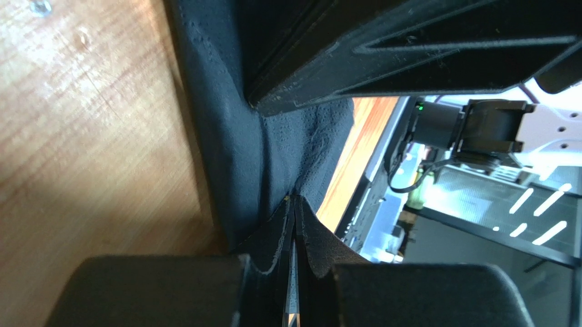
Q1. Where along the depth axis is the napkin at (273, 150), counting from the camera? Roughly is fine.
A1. roughly 12 centimeters

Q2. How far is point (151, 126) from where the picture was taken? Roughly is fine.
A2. roughly 8 centimeters

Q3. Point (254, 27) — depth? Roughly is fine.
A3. roughly 9 centimeters

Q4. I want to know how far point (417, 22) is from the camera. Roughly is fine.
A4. roughly 7 centimeters

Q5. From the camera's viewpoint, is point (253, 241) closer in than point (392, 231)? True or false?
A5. true

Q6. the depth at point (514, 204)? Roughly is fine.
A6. roughly 389 centimeters

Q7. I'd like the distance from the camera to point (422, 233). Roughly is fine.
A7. roughly 407 centimeters

